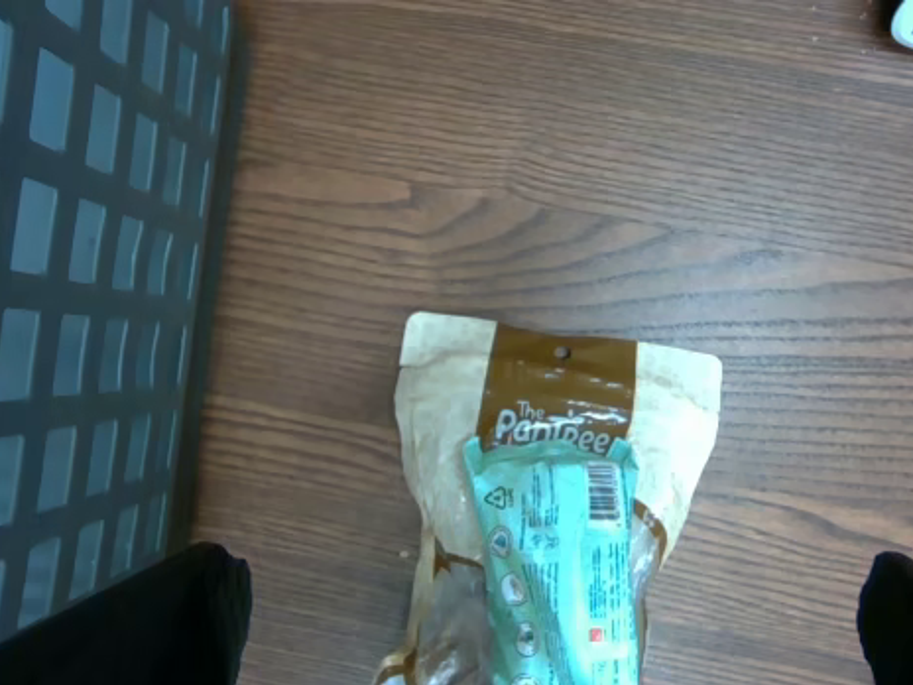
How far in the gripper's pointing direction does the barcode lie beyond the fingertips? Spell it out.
Fifteen centimetres
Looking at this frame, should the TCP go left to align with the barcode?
No
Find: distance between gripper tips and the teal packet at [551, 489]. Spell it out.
Seventeen centimetres
